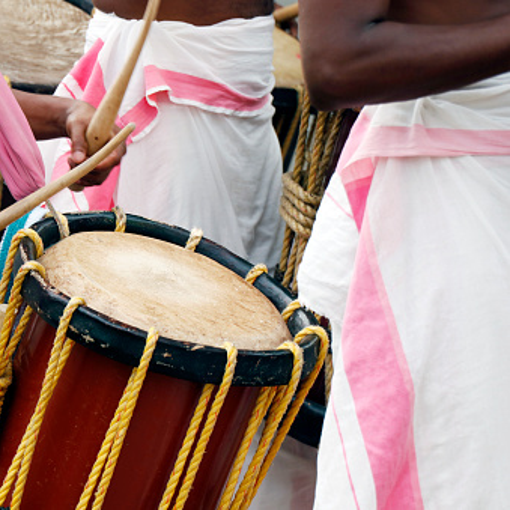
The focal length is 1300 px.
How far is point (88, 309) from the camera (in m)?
1.409
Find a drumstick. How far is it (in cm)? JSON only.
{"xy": [15, 208], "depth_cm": 153.4}
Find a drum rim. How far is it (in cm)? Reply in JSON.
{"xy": [166, 348], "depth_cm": 139.1}
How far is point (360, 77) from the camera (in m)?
1.373
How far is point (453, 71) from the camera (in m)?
1.355
